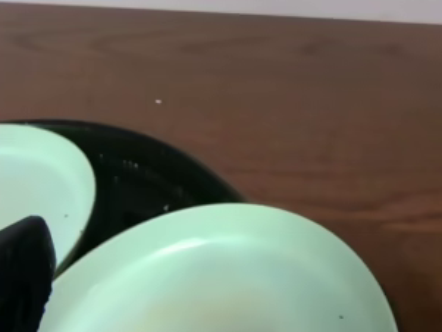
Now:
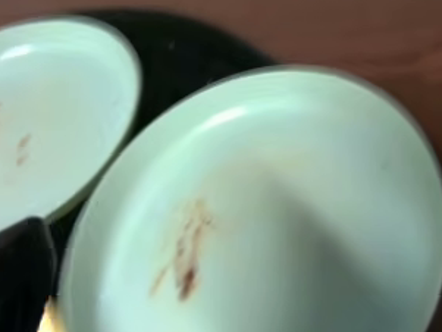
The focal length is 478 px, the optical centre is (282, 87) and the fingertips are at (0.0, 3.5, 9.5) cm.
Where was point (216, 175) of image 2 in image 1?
[156, 311]
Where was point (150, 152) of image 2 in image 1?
[91, 277]
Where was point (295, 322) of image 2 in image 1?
out of view
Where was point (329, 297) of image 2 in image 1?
out of view
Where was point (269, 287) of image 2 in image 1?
out of view
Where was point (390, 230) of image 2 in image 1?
out of view
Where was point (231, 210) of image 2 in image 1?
out of view
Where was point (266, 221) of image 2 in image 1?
out of view
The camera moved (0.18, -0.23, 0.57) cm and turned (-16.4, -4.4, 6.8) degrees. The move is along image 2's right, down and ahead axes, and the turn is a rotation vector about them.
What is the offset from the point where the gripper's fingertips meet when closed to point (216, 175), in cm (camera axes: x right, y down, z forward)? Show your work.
Same point in image 1: (156, 311)
Lens distortion: small
With the camera's turn undone = (156, 311) rotated by (16.4, 4.4, -6.8) degrees = (221, 168)
Parallax in y = 168 − 175 = -7 px, too small to triangulate
Estimated depth ≈ 26.3 cm
Right of the camera = (x − centre x) × depth / focal length = (216 − 282) × 26.3 / 478 = -3.6 cm
Down from the camera = (y − centre y) × depth / focal length = (175 − 87) × 26.3 / 478 = 4.8 cm
From the fingertips = (right, down, depth) − fingertips = (-3.6, 4.8, 26.3) − (0.0, 3.5, 9.5) = (-3.6, 1.3, 16.8) cm
Between the fingers? no
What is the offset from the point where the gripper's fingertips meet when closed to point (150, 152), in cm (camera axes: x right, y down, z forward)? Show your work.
Same point in image 1: (91, 277)
Lens distortion: small
With the camera's turn undone = (91, 277) rotated by (16.4, 4.4, -6.8) degrees = (158, 145)
Parallax in x = 158 − 150 = 8 px, too small to triangulate
Estimated depth ≈ 27.0 cm
Right of the camera = (x − centre x) × depth / focal length = (150 − 282) × 27.0 / 478 = -7.5 cm
Down from the camera = (y − centre y) × depth / focal length = (152 − 87) × 27.0 / 478 = 3.7 cm
From the fingertips = (right, down, depth) − fingertips = (-7.5, 3.7, 27.0) − (0.0, 3.5, 9.5) = (-7.5, 0.2, 17.5) cm
Between the fingers? no
